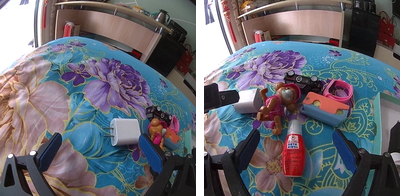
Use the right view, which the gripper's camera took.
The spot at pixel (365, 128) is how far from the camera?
Roughly 5.2 in.
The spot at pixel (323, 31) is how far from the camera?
Roughly 44.0 in.
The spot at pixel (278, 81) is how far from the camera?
Roughly 8.3 in.
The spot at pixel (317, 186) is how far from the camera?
Roughly 3.3 in.
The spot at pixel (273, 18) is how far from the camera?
Roughly 45.3 in.
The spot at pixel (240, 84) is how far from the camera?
Roughly 8.4 in.
